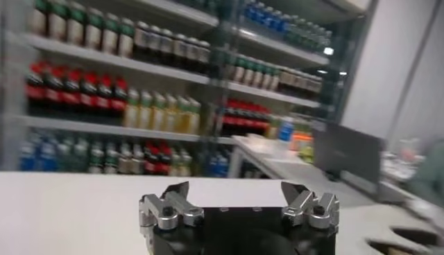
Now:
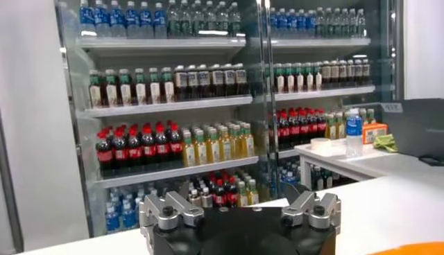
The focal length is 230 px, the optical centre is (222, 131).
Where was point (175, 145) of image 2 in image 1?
[119, 103]
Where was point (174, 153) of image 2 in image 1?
[116, 110]
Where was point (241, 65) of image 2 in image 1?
[206, 44]
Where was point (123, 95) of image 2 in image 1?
[73, 33]
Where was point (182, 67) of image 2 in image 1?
[145, 25]
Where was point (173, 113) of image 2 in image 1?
[124, 70]
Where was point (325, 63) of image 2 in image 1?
[284, 68]
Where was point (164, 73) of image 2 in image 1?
[123, 24]
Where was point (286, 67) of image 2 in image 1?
[248, 60]
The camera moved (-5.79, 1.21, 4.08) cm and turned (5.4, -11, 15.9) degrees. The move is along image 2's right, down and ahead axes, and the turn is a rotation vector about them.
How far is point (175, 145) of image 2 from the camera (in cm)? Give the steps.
Same point in image 1: (119, 103)
Lens distortion: small
Corrected for the turn = (119, 103) rotated by (-5.4, 11, -15.9) degrees = (168, 147)
Disparity in x = 168 - 175 = -7 px, too small to triangulate
Depth by eye ≈ 123.1 cm
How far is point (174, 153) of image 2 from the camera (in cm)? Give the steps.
Same point in image 1: (116, 110)
Lens distortion: small
Corrected for the turn = (116, 110) rotated by (-5.4, 11, -15.9) degrees = (167, 154)
Disparity in x = 167 - 174 = -7 px, too small to triangulate
Depth by eye ≈ 123.5 cm
